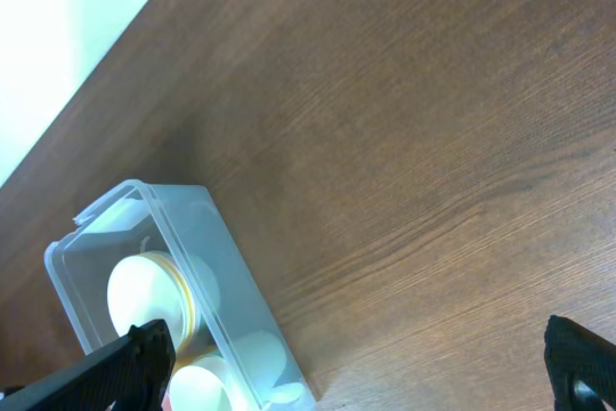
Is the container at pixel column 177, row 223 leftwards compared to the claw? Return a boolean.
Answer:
True
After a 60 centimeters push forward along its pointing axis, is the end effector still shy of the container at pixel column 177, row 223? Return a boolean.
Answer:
False
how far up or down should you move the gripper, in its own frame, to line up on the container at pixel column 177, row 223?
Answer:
9.9 centimeters down
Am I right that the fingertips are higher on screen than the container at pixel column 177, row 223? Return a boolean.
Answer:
False
